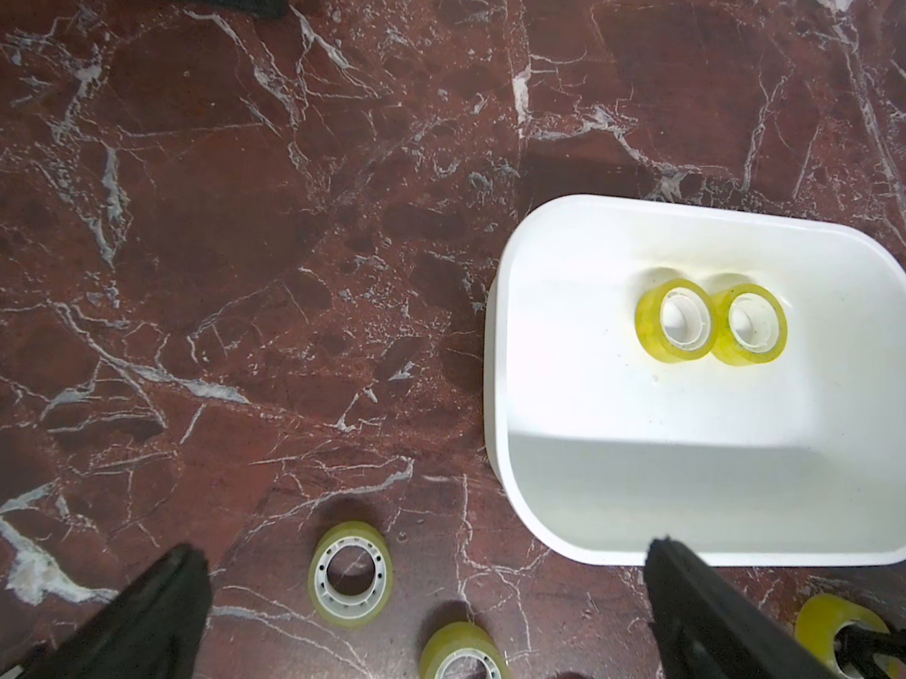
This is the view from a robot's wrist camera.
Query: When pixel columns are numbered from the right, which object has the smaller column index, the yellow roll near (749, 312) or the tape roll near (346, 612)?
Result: The yellow roll.
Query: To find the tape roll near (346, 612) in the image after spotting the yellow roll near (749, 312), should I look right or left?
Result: Left.
